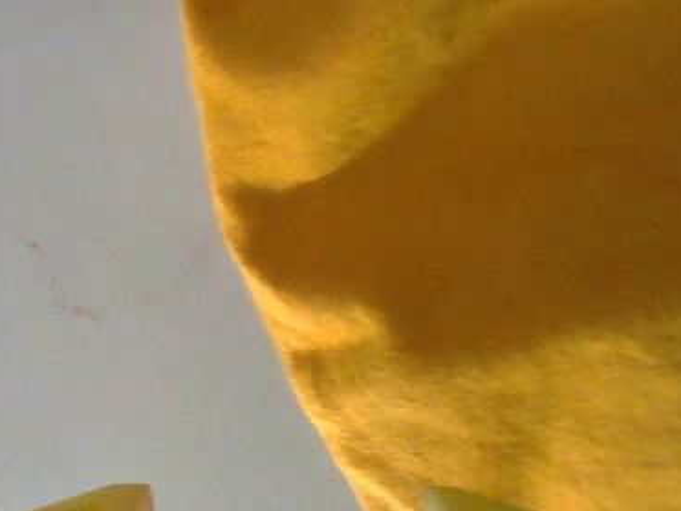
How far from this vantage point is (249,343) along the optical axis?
0.129m

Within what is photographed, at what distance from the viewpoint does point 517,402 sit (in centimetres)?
11.0

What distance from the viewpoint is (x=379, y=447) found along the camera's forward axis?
121 mm

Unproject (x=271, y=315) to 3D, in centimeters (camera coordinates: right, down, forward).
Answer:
(-1.2, 1.0, 12.1)

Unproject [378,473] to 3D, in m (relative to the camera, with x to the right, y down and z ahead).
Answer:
(0.006, 0.037, 0.123)

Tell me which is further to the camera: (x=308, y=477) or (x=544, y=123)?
(x=308, y=477)

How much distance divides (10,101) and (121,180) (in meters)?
0.029

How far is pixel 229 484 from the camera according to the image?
13.9cm

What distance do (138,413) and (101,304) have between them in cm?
2.3

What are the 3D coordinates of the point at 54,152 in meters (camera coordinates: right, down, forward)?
(-0.055, -0.020, 0.133)

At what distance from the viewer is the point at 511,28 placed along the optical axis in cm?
9.5

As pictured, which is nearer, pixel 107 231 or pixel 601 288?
pixel 601 288

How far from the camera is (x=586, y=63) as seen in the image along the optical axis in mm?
93

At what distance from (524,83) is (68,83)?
8.1 centimetres

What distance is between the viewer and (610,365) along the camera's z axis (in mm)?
102

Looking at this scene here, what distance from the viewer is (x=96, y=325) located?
0.141m

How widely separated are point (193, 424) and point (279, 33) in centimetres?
7.6

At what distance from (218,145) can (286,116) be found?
13mm

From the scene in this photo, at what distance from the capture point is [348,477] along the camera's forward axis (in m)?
0.125

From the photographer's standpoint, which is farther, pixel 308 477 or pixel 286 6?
pixel 308 477

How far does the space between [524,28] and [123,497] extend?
77 millimetres
